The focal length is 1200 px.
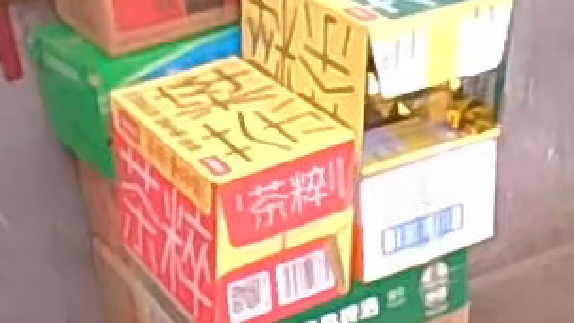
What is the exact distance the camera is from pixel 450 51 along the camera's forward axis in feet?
4.685

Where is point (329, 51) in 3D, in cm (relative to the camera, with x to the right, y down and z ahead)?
(5.0, -13.0, 143.6)

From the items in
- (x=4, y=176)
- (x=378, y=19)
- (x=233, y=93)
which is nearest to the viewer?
(x=378, y=19)

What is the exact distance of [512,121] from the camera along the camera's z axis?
2252 mm

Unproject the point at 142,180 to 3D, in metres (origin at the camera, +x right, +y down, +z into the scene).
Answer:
(-0.182, 0.024, 1.512)

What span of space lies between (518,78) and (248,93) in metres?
0.840

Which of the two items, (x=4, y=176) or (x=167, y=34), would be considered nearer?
(x=167, y=34)

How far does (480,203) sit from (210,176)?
1.245 feet

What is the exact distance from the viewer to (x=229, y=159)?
1.384 m

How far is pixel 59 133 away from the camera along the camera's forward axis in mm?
1783

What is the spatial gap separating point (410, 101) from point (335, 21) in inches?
5.27

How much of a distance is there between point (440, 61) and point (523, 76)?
0.836m

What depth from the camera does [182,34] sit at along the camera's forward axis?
5.354 feet

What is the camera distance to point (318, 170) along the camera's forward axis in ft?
4.590

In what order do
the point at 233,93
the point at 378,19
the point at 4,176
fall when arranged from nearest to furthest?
the point at 378,19
the point at 233,93
the point at 4,176

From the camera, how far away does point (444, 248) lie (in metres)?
1.515

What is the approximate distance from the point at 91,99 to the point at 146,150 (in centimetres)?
17.0

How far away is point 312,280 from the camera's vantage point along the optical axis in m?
1.442

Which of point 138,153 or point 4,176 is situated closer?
point 138,153

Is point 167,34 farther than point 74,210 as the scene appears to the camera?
No

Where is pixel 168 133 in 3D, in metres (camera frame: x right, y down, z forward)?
(-0.141, -0.034, 1.441)

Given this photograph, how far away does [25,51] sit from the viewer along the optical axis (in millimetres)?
1783

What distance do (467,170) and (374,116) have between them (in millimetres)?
157
